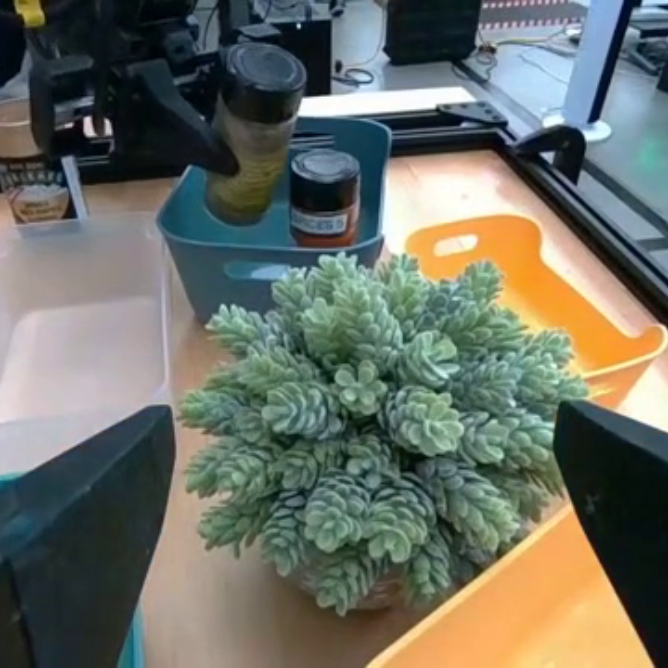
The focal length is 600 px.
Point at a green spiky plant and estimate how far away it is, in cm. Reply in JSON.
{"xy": [379, 470], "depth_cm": 19.6}
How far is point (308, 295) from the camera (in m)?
0.221
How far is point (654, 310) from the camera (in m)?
0.415
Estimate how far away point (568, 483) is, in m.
0.102
